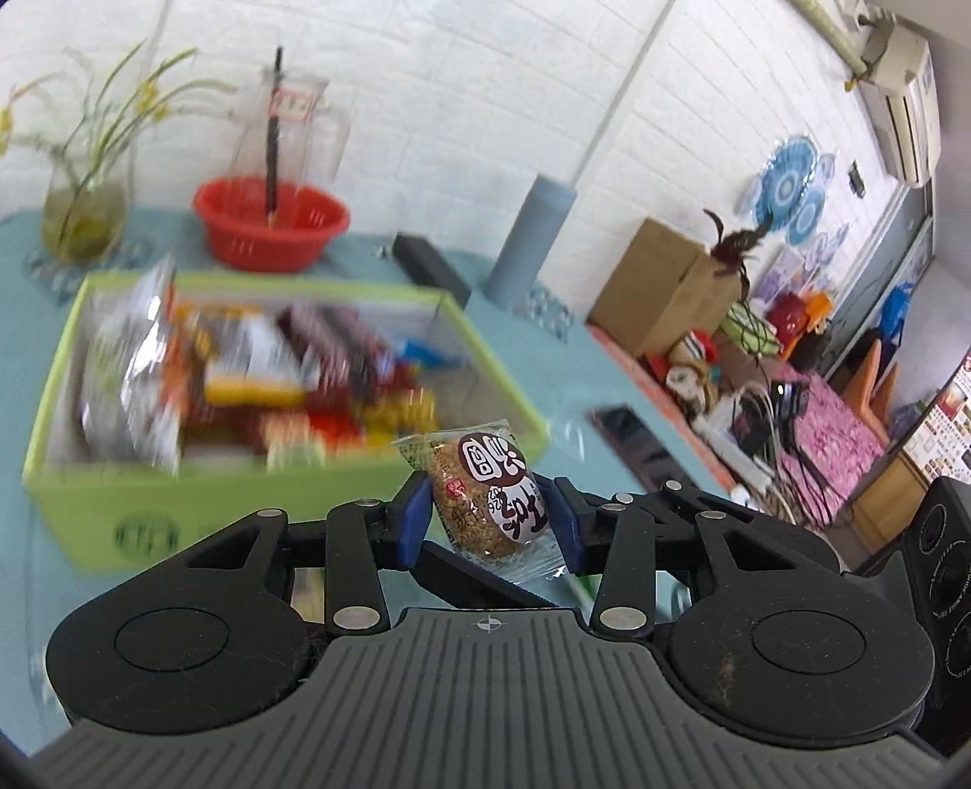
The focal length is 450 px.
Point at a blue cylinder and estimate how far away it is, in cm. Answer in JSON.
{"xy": [547, 204], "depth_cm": 54.2}
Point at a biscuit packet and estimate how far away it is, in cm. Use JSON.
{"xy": [490, 505], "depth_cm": 13.5}
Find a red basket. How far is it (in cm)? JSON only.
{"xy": [241, 242], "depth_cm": 39.0}
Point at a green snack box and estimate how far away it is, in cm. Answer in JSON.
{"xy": [136, 532], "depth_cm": 15.3}
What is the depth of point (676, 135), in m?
0.73
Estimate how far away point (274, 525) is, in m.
0.09
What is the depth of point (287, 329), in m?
0.25
